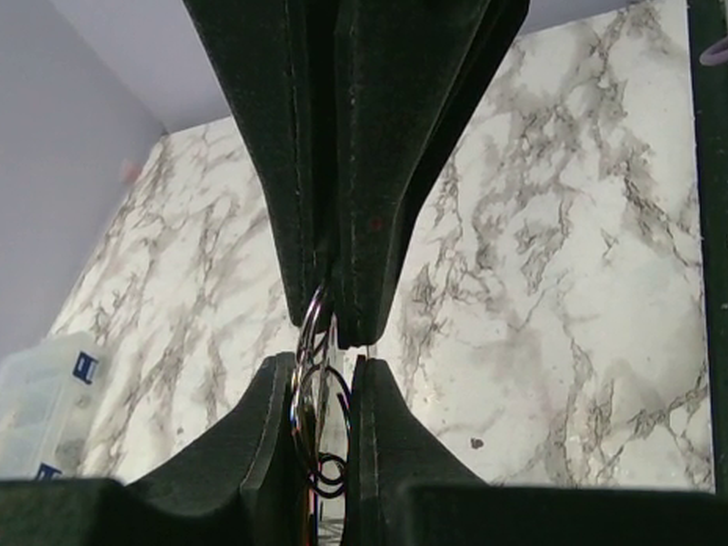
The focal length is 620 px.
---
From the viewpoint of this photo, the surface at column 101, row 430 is 23.4 in away.
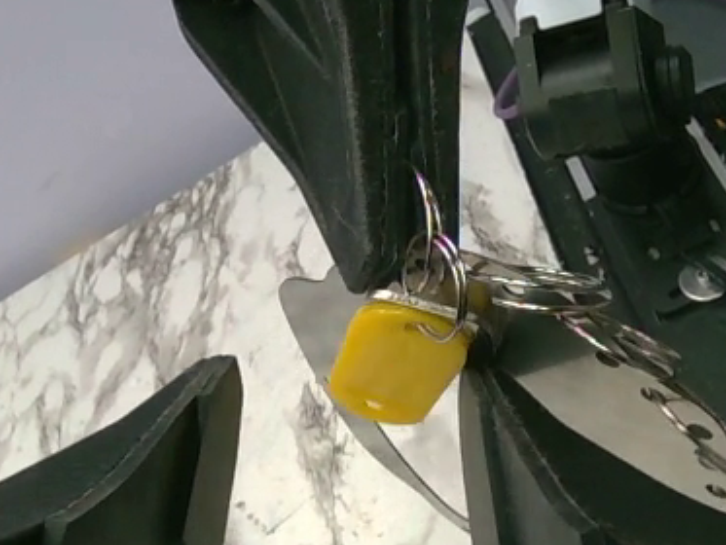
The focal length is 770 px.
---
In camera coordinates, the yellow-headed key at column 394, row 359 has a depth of 5.2 in.
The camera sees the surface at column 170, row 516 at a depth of 4.1 in.
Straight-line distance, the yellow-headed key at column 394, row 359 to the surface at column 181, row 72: 26.3 in.
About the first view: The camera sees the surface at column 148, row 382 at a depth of 23.8 in.
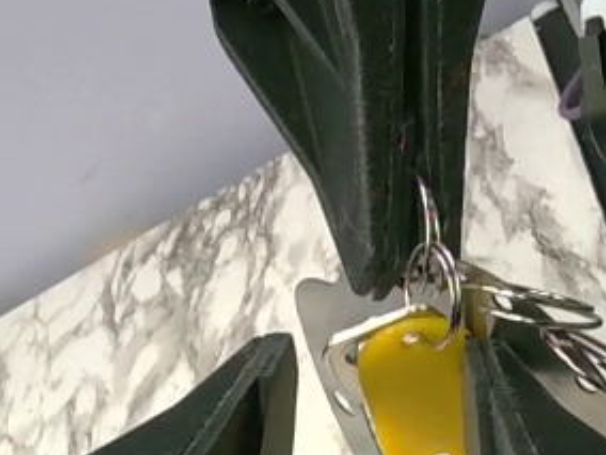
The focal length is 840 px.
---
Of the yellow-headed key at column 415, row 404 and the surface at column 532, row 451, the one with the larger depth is the yellow-headed key at column 415, row 404.
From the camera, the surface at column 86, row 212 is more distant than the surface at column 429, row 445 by 30.2 in.
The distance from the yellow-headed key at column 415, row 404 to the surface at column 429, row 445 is 0.3 in.
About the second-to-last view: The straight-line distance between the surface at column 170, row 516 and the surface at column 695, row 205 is 17.1 in.
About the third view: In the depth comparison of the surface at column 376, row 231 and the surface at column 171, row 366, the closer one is the surface at column 376, row 231.
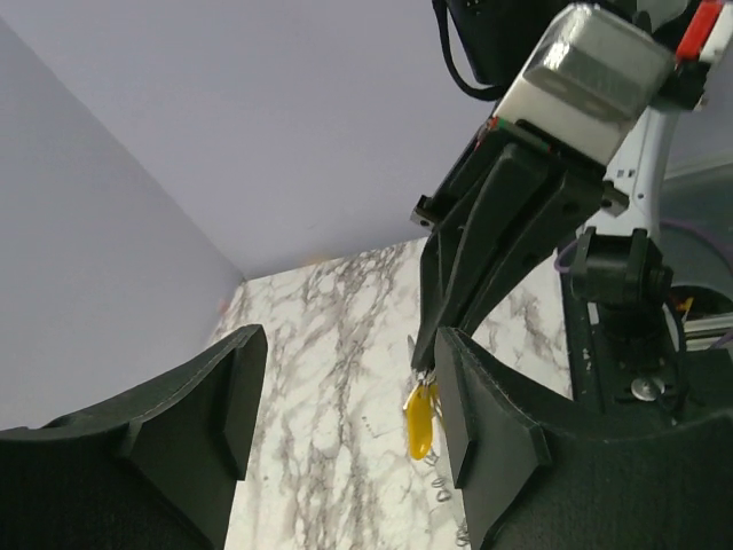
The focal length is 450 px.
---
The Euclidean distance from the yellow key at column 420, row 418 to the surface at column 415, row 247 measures 24.1 in.
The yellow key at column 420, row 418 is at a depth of 10.0 in.
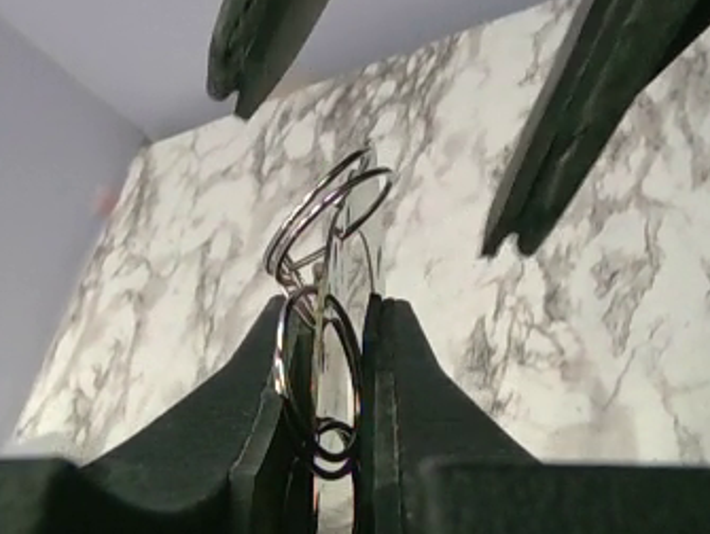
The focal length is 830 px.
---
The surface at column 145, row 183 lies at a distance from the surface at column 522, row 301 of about 21.0 in.
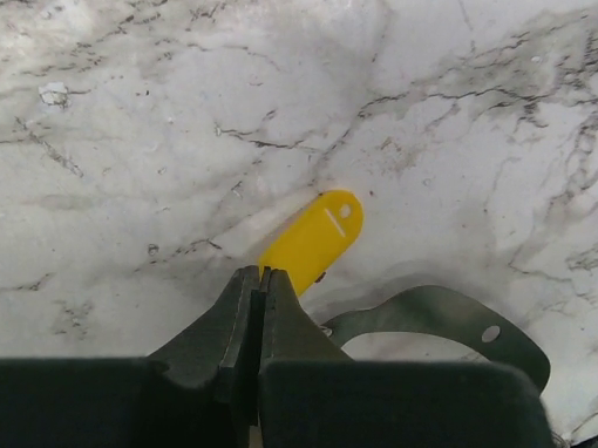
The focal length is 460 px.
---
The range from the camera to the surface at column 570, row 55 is 7.1 in.
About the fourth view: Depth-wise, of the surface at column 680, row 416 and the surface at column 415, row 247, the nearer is the surface at column 680, row 416.
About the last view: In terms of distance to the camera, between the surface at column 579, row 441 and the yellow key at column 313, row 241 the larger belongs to the surface at column 579, row 441.
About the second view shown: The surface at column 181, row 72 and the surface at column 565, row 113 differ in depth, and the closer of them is the surface at column 565, row 113.
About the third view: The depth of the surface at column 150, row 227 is 36.8 in.
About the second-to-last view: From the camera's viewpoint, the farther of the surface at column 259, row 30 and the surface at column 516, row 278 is the surface at column 516, row 278.
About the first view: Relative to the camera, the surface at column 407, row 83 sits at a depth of 3.1 in.
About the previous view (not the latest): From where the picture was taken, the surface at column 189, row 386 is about 27.0 in away.
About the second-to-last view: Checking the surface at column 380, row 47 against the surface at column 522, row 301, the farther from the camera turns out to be the surface at column 380, row 47.
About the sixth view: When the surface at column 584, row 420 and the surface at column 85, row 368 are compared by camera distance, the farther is the surface at column 584, row 420.
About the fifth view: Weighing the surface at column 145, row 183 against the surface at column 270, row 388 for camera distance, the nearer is the surface at column 270, row 388.
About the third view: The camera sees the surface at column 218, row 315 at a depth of 29.2 in.
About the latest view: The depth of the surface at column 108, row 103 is 5.4 in.
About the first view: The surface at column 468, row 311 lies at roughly 18.7 in from the camera.
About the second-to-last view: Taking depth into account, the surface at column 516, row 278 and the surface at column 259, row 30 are 18.0 in apart.
